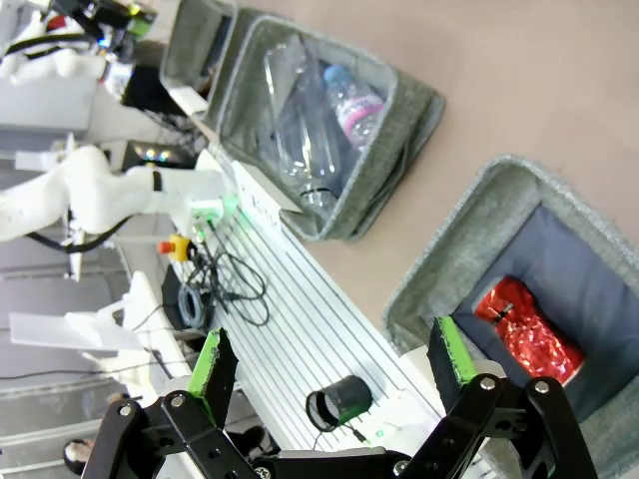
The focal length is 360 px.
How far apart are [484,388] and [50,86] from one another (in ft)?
18.44

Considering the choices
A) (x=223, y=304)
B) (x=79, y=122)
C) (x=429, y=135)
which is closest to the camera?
(x=429, y=135)

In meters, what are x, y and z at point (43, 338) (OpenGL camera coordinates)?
(-0.687, -0.229, -0.701)

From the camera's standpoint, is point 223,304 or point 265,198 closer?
point 265,198

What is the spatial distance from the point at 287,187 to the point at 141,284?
0.73 meters

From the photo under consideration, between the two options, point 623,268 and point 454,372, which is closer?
point 454,372

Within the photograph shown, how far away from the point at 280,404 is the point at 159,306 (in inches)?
18.99

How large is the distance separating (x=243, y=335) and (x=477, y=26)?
0.84 metres

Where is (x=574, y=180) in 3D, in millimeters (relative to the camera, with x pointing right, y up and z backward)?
(255, 67, -298)

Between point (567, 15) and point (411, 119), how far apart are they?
23.0 cm

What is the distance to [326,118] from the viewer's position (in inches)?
19.94

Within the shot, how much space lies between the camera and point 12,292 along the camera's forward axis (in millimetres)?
2836

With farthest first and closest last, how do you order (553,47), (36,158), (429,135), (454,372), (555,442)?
1. (36,158)
2. (429,135)
3. (553,47)
4. (454,372)
5. (555,442)

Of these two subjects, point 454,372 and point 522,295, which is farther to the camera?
point 522,295

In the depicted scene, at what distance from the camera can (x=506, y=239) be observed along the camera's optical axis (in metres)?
0.34

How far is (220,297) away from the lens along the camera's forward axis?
0.95 meters

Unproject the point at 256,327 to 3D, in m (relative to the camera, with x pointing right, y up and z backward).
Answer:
(-0.156, -0.198, -0.868)

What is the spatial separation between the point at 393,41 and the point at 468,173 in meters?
0.21

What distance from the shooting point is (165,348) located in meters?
1.02

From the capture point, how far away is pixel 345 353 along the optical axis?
684 mm

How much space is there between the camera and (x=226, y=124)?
0.55m

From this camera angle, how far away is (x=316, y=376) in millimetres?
740

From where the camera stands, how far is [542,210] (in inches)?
12.44
